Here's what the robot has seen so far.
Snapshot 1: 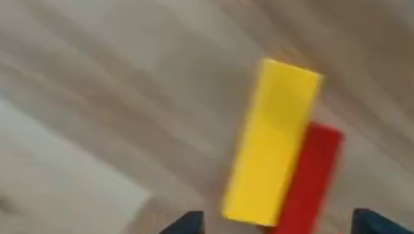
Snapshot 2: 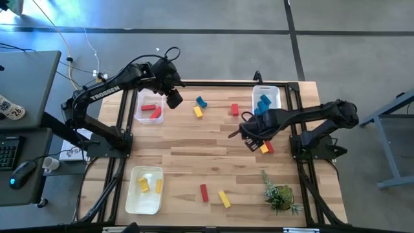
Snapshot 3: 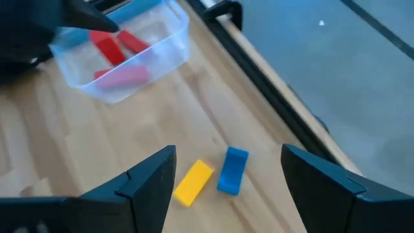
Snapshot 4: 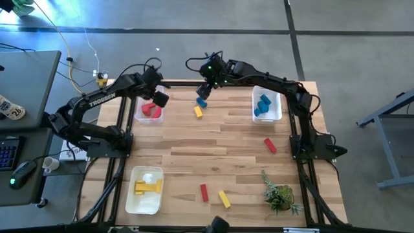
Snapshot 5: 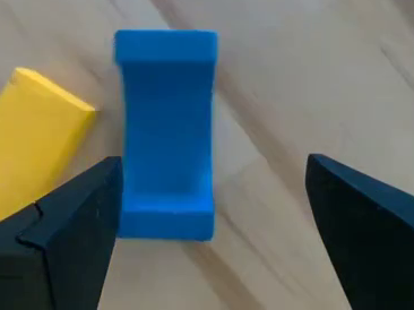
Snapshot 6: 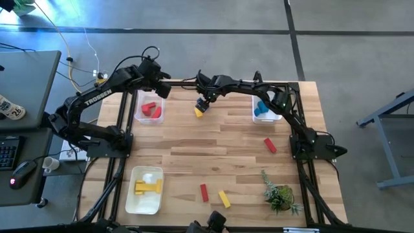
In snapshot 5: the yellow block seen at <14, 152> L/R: left
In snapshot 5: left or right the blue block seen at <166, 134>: left
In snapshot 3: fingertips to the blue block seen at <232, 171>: 20.6cm
